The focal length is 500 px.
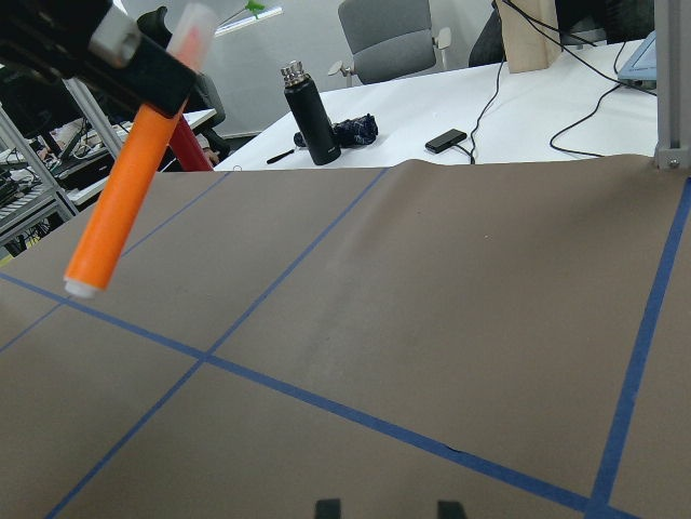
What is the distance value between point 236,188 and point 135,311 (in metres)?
0.327

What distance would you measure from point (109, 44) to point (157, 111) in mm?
29

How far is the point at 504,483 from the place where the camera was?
324 mm

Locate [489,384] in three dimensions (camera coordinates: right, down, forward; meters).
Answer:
(0.112, 0.099, 0.389)

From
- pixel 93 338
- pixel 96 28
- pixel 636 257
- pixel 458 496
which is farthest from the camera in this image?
pixel 93 338

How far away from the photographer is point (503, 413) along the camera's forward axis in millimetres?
364

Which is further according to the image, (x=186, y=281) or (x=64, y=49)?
(x=186, y=281)

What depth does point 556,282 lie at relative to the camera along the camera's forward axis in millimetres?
448

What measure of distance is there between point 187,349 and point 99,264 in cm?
41.1

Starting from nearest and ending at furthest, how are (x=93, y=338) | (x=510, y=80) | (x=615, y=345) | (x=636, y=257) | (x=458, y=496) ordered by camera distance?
(x=458, y=496)
(x=615, y=345)
(x=636, y=257)
(x=93, y=338)
(x=510, y=80)

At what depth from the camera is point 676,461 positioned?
0.297 meters

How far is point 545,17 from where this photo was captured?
1095mm

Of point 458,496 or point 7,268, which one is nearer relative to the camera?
point 458,496

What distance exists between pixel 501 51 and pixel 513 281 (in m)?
1.055

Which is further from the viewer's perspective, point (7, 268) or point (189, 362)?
point (7, 268)

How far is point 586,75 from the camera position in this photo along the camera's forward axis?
103.0 cm

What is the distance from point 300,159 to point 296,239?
1.940 ft

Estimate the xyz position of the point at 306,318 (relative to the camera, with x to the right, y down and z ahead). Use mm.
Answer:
(-43, 66, 542)

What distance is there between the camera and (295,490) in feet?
1.235

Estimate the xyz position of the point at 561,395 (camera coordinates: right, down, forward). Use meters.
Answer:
(0.156, 0.099, 0.359)

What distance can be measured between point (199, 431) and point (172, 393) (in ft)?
0.256

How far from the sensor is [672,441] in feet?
1.006

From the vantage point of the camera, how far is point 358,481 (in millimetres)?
363
